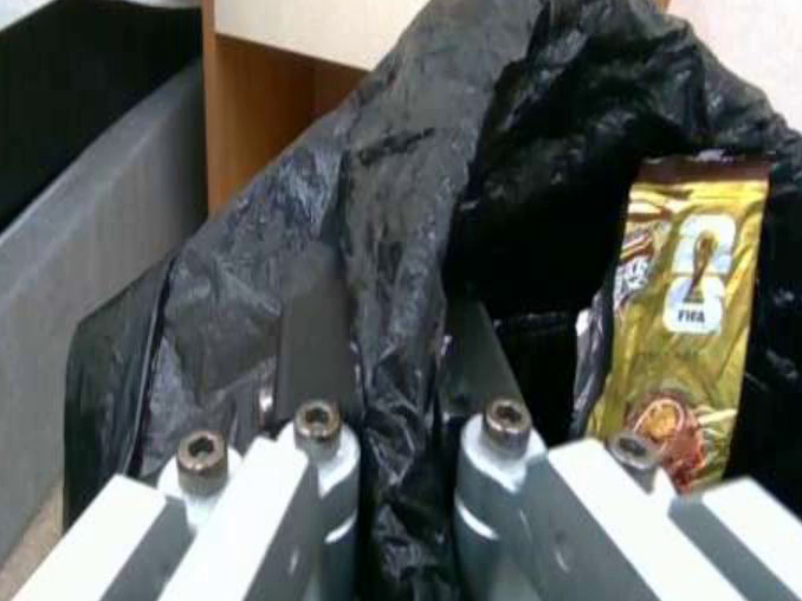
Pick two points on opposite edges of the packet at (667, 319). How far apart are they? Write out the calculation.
True size ≈ 5.3 cm
Opposite edges: (598, 310), (748, 330)
Apparent size = sqrt((748 - 598)^2 + (330 - 310)^2) = 151 px
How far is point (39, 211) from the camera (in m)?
0.497
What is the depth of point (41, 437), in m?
0.512
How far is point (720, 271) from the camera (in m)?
0.189
